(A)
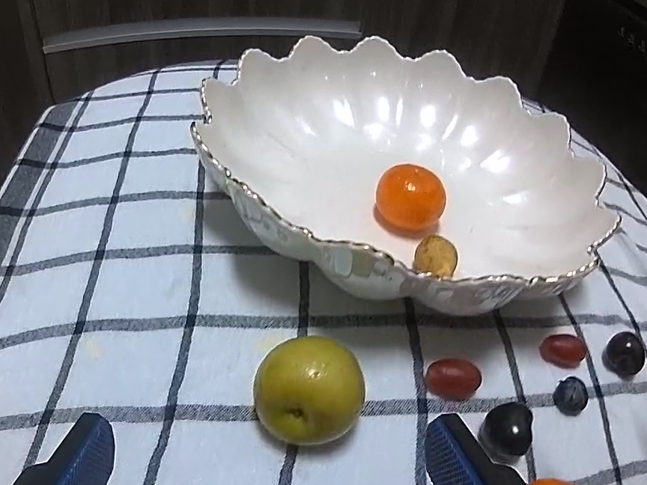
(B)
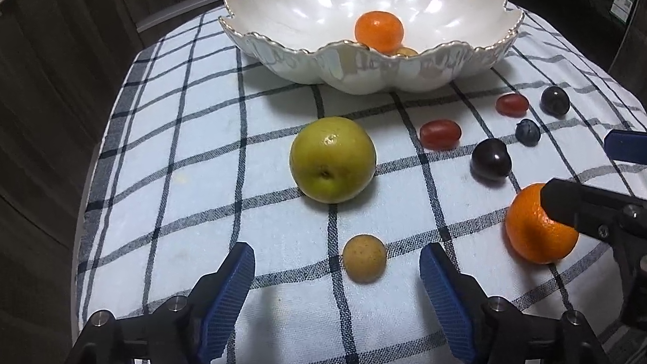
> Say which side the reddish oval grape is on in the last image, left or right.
right
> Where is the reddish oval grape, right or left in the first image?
right
